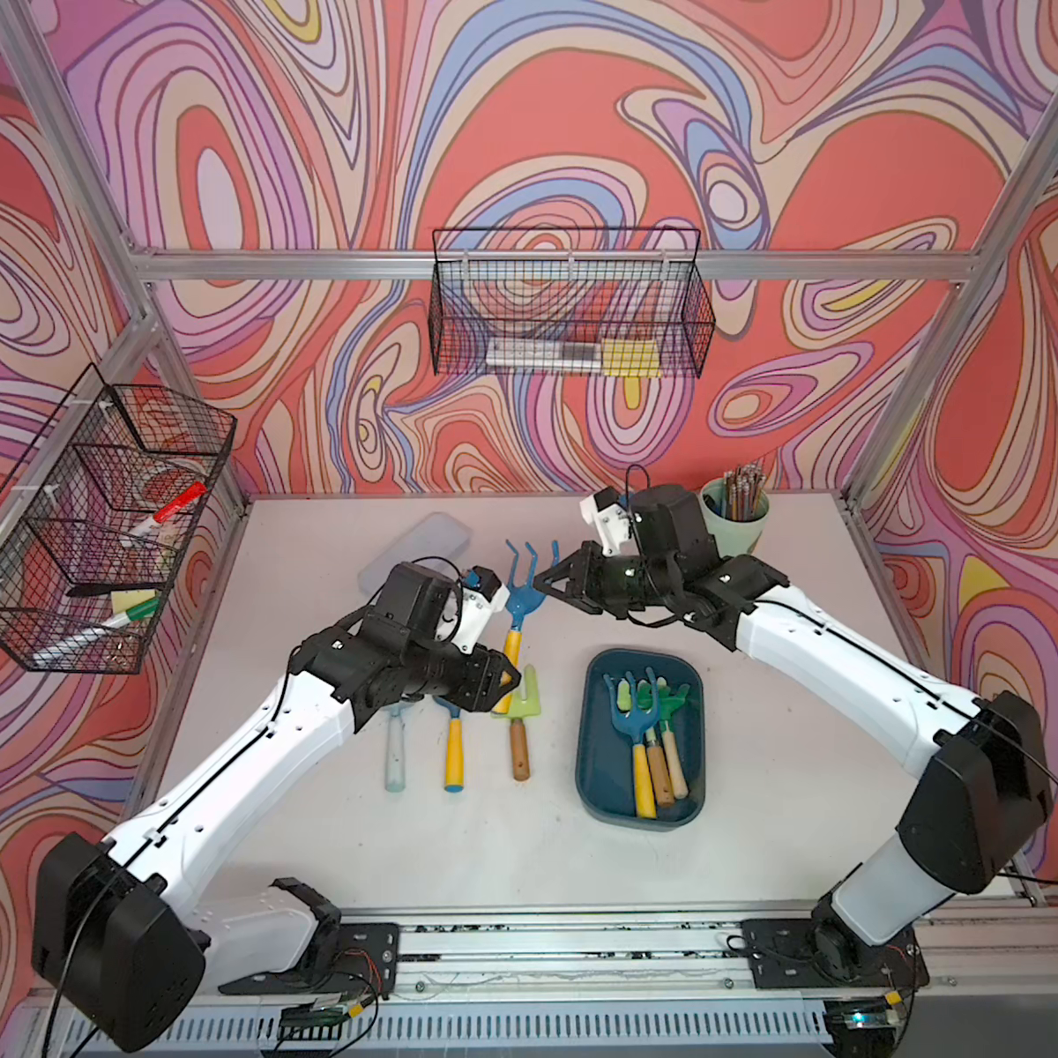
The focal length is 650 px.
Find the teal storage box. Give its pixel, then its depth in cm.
(605, 783), 87.0 cm
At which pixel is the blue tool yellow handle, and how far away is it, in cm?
(636, 722), 92.6 cm
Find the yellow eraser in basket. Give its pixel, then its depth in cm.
(642, 352), 92.7 cm
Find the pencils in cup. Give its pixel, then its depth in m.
(743, 485), 0.995 m
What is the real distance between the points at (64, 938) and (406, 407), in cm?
88.0
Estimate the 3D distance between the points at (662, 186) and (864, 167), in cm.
25.9
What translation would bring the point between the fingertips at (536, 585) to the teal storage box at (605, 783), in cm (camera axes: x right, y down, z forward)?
9.5, 26.9, 8.1
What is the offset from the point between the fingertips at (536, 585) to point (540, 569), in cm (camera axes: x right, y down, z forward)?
0.4, -2.0, 0.5
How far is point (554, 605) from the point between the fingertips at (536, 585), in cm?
4.1
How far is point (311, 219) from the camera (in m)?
0.89
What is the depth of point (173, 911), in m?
0.39
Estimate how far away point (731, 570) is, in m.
0.61
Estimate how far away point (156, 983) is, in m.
0.40
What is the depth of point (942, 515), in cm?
102.2
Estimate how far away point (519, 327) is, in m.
1.04
